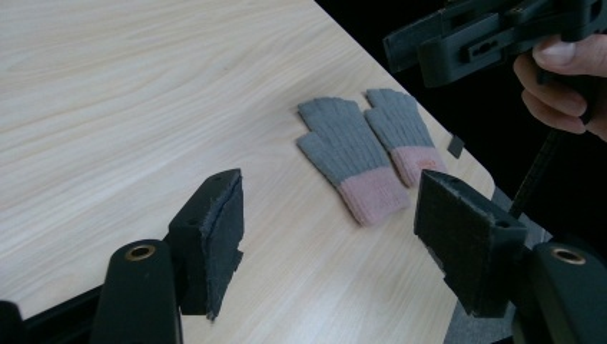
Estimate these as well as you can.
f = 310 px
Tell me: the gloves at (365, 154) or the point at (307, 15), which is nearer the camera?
the gloves at (365, 154)
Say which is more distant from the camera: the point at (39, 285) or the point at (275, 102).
the point at (275, 102)
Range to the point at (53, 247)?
about 19.8 cm
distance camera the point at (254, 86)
about 34.5 cm
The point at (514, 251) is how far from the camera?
about 6.8 cm
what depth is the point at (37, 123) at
about 22.9 cm
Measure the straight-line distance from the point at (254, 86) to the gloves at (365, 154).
about 14.6 cm
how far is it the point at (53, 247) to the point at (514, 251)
about 24.6 cm
